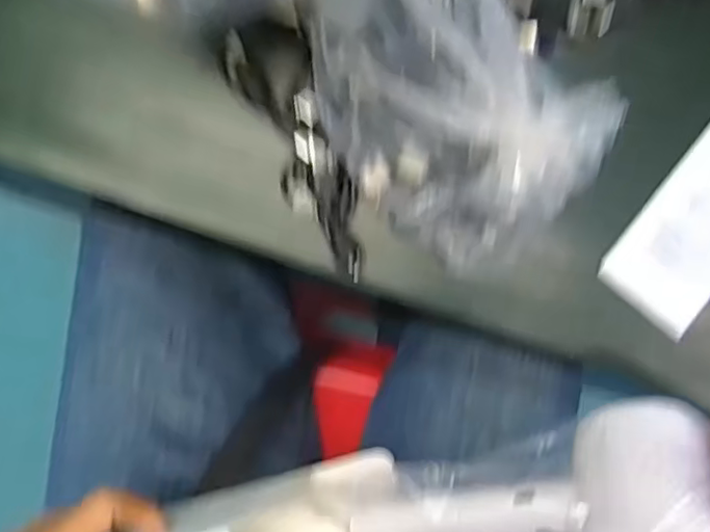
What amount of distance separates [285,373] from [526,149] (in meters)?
0.35

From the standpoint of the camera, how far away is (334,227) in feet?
0.99

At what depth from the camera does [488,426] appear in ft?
1.45

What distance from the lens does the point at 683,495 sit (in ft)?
0.65

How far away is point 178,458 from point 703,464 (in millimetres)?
360

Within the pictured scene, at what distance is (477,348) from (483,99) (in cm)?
25.1

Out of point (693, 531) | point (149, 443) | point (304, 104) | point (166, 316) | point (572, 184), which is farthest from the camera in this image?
point (166, 316)

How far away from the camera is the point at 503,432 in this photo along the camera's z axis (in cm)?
43.5

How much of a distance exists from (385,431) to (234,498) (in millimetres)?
140

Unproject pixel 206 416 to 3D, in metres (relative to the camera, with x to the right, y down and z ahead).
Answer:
(-0.104, 0.110, 0.489)

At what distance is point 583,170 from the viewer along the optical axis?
24.1cm

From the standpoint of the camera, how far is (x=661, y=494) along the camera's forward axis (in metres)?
0.20

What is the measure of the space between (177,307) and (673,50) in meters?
0.40

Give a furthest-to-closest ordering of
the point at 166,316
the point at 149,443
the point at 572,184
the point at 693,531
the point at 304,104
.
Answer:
the point at 166,316, the point at 149,443, the point at 304,104, the point at 572,184, the point at 693,531

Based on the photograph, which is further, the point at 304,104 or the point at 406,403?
the point at 406,403

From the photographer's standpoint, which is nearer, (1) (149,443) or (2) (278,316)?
(1) (149,443)

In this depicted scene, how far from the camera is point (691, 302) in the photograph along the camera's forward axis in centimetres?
29.4

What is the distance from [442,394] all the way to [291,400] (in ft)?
0.46

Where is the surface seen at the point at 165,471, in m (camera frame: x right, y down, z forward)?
(-0.123, 0.140, 0.458)

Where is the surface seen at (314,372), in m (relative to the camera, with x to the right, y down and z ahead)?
(-0.032, 0.094, 0.567)

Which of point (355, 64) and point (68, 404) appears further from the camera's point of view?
point (68, 404)

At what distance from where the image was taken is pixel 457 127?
0.25m

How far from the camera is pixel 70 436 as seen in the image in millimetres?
506
